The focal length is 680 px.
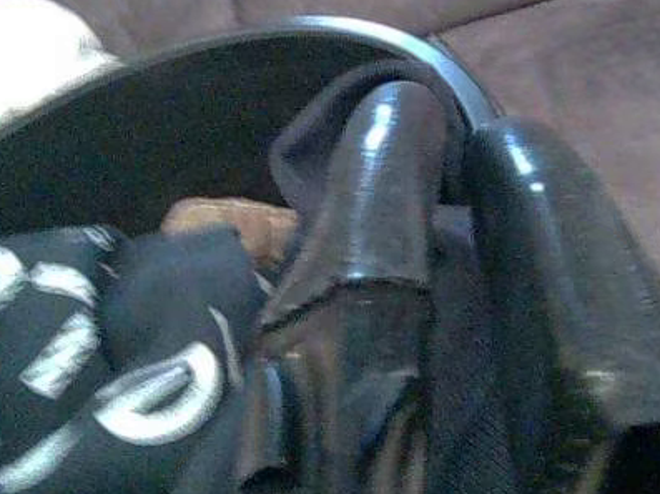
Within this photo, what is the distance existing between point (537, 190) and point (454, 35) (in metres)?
0.764

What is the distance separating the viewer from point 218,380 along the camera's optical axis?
166mm

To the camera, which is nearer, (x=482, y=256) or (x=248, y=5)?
(x=482, y=256)

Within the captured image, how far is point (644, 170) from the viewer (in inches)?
20.36

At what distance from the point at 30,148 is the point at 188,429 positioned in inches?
9.69

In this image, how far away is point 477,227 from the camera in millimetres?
84

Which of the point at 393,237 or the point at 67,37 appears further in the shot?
the point at 67,37

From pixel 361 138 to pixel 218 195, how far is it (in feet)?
0.994

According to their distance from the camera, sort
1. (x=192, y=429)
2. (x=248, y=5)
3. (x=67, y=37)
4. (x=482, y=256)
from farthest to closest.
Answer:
1. (x=248, y=5)
2. (x=67, y=37)
3. (x=192, y=429)
4. (x=482, y=256)

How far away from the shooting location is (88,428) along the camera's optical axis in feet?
0.531

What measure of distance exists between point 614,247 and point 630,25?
27.82 inches

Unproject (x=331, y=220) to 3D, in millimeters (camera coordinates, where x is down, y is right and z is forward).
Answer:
(-3, 0, 70)

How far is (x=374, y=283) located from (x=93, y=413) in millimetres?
125

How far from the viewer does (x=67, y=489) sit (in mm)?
156

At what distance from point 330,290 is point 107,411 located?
0.389 feet

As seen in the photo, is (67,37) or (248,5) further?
(248,5)

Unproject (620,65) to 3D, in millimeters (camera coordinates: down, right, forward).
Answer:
(-176, 283, 623)

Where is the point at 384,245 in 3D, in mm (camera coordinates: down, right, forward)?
(0, 5, 65)

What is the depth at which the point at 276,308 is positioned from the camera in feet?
0.218

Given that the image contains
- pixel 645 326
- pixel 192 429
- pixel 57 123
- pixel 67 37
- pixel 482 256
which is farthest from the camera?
pixel 67 37

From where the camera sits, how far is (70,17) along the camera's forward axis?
2.535ft

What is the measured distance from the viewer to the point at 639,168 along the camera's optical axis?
52.0cm

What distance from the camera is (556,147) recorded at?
8.0 centimetres
